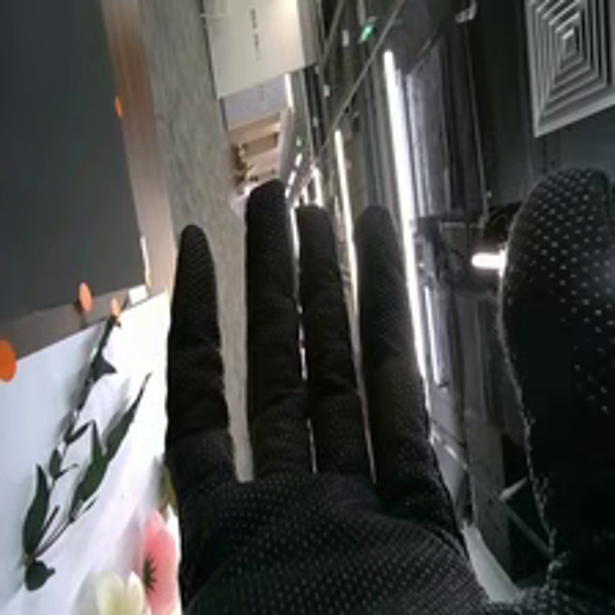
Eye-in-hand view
How far back from the lens is the leafy stem located at 37,512? Measure in cm. 18.1 cm
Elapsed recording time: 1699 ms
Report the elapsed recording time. 1699 ms
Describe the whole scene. A black hand with a pale dotted texture reaches into an indoor space that appears turned on its side. On the left are a dark flat panel, orange dots, a leafy stem and pink and cream flowers on a white surface. On the right is a dark ceiling with bright strip lights and a square vent.
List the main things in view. Black dotted hand, leafy stem, flowers, dark panel, orange dots, ceiling lights, square vent
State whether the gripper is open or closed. The gripper is open, with its fingers extended.
